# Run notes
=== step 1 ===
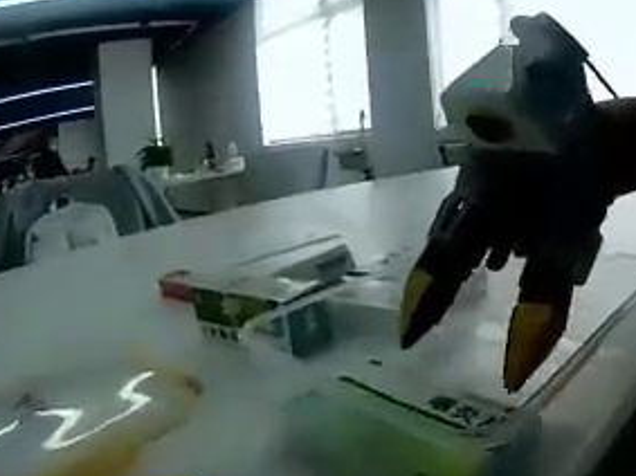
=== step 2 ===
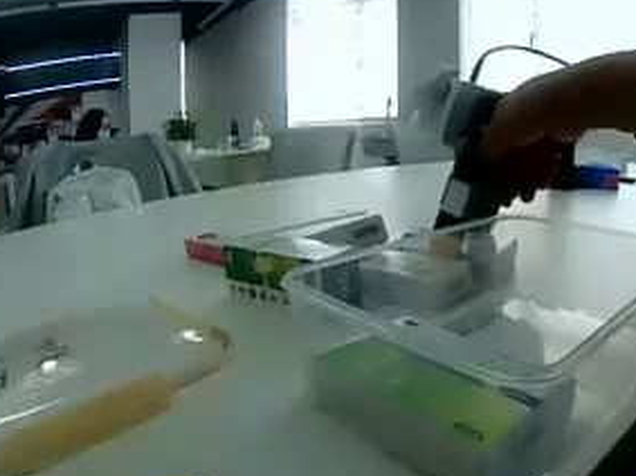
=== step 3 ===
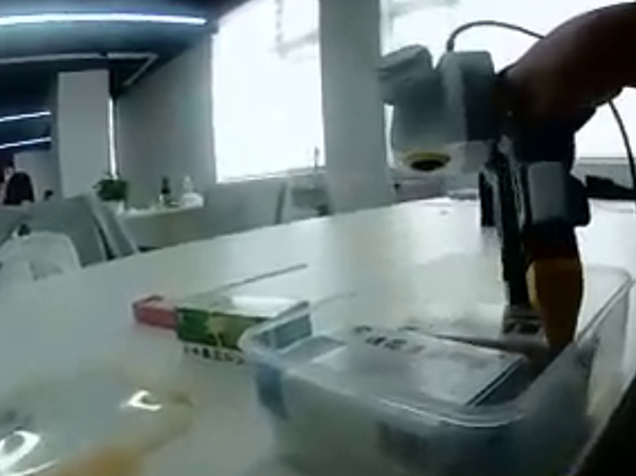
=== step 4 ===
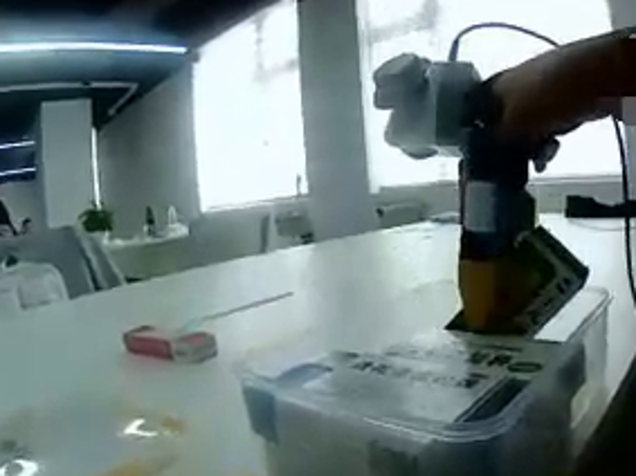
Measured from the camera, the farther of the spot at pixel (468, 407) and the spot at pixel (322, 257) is the spot at pixel (322, 257).
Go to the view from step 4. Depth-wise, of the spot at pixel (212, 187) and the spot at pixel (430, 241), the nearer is the spot at pixel (430, 241).
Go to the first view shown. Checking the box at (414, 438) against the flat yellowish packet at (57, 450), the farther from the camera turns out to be the flat yellowish packet.
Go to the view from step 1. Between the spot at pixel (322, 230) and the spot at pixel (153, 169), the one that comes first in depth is the spot at pixel (322, 230).
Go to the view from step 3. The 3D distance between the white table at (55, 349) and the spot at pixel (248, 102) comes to 4.1 m.
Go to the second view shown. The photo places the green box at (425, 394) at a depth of 0.2 m.
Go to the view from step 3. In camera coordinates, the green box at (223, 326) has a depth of 0.4 m.
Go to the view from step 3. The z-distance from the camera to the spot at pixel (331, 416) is 0.2 m.
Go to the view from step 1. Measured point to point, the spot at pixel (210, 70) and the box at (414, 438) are 5.9 m apart.
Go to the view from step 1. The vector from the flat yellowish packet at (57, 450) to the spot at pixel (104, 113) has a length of 5.9 m.
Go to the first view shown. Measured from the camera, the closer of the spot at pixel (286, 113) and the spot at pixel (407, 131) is the spot at pixel (407, 131).
